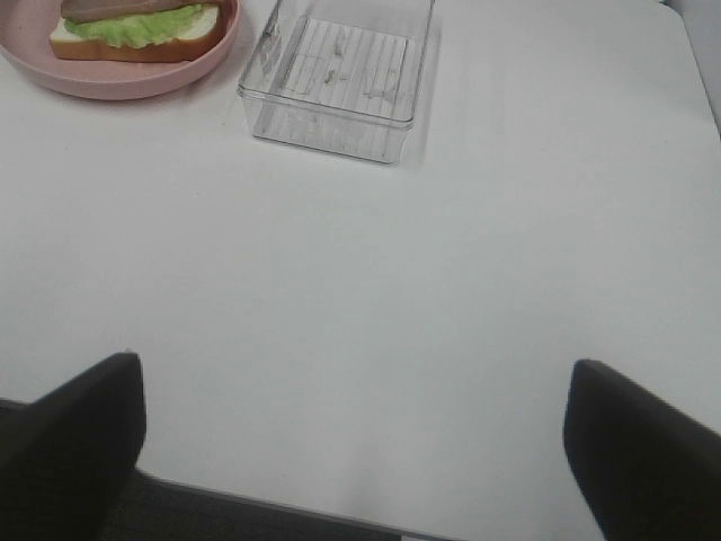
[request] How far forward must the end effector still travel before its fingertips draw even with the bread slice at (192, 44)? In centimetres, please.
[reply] 40.2 cm.
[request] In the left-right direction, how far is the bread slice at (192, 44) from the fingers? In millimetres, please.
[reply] Left 131 mm.
